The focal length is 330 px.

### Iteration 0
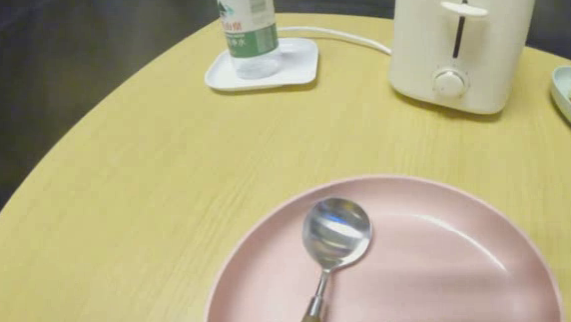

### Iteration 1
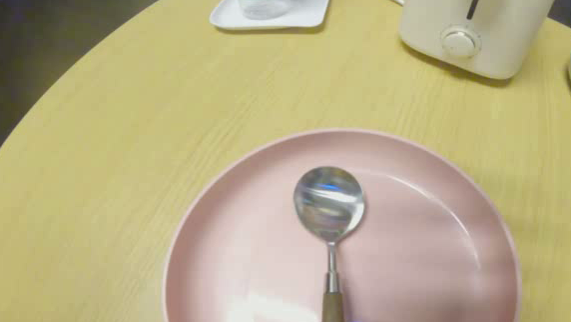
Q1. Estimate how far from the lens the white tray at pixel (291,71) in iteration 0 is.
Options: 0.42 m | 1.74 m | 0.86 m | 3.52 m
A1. 0.42 m

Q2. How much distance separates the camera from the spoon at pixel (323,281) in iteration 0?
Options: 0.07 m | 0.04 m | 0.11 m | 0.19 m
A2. 0.19 m

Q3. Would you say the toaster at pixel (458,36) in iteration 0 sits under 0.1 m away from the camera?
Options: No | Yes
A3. No

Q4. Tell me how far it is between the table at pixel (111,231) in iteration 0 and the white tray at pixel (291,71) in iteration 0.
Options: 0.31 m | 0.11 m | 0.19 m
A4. 0.31 m

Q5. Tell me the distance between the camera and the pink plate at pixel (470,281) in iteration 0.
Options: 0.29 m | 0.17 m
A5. 0.17 m

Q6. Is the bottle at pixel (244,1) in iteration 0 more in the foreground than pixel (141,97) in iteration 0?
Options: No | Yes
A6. Yes

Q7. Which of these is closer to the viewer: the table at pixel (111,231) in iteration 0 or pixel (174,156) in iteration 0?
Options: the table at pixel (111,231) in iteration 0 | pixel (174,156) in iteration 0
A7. the table at pixel (111,231) in iteration 0

